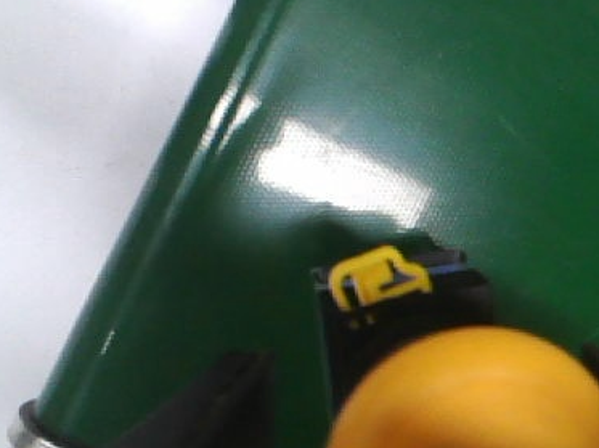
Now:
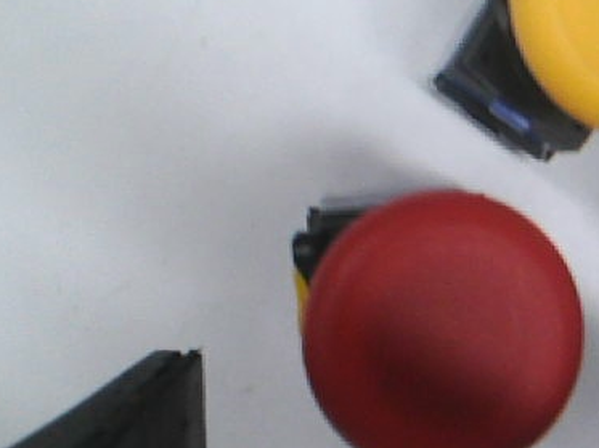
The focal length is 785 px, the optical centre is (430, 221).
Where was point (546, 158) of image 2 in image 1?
out of view
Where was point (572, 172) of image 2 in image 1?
out of view
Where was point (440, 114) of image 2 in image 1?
out of view
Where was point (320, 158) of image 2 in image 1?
out of view
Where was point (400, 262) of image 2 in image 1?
out of view
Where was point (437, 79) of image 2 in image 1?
out of view
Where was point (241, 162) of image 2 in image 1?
out of view
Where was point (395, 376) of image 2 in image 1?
out of view
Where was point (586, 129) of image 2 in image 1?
out of view
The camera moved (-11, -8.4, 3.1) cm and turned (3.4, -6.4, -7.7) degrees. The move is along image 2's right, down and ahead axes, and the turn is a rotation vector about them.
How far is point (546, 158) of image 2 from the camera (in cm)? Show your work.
In image 1: out of view, so can't triangulate
Depth by eye ≈ 16.6 cm
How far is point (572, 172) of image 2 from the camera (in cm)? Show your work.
In image 1: out of view, so can't triangulate
Depth by eye ≈ 18.4 cm
